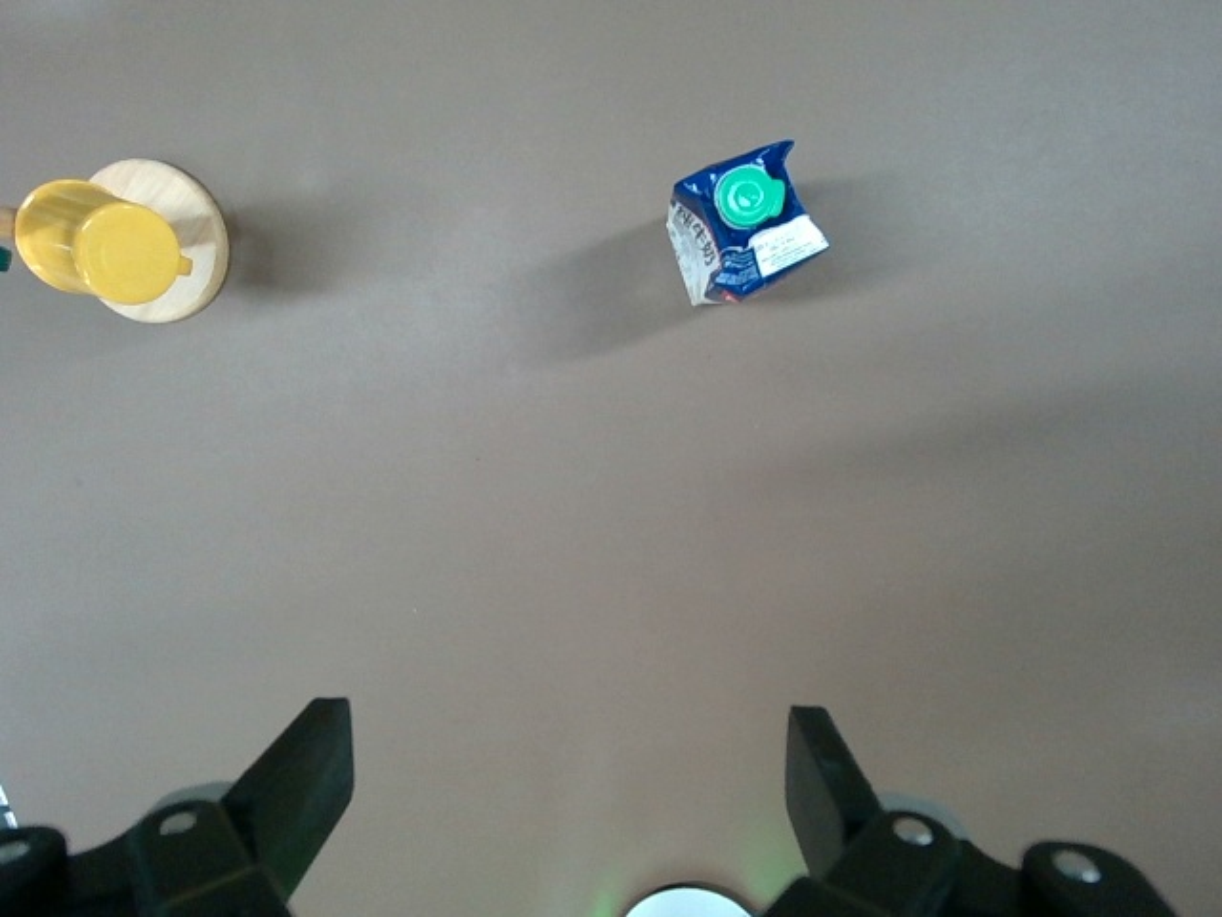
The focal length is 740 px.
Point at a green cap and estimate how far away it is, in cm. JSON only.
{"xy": [749, 195], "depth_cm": 40.1}
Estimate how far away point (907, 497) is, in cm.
62.8
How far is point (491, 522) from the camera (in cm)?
65.5
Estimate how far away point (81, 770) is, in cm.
73.3
